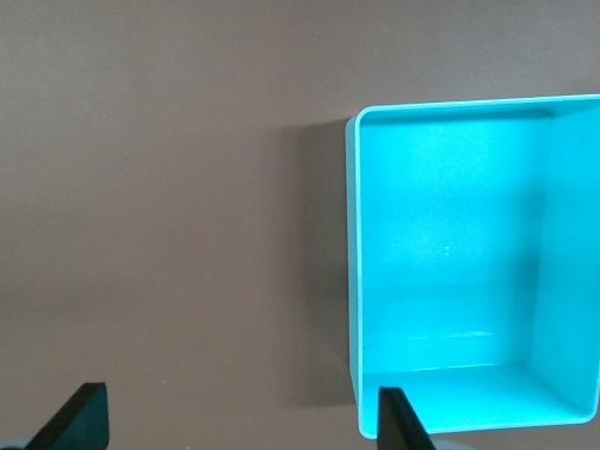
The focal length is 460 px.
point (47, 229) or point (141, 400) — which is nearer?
point (47, 229)

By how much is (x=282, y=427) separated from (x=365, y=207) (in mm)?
286

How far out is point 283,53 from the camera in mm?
461

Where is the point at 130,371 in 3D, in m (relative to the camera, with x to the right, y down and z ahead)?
(-0.197, 0.171, 0.525)

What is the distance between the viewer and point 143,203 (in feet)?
1.584

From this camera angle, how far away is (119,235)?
489 mm

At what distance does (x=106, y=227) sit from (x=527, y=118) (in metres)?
0.464

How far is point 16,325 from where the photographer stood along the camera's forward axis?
1.644ft

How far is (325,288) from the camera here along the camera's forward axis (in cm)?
52.1

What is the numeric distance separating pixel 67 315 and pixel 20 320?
53 mm

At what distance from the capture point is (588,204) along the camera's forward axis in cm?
46.7

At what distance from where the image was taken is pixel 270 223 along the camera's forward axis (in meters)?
0.500

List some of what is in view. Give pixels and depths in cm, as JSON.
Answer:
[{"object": "bin", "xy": [465, 251], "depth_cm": 52.9}]

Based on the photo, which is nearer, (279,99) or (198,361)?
(279,99)

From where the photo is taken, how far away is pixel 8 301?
49.4 cm

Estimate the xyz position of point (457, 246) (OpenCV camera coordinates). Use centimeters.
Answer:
(17.6, 2.4, 52.6)

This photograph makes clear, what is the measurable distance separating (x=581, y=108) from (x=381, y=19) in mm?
212

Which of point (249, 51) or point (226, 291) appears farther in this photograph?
point (226, 291)
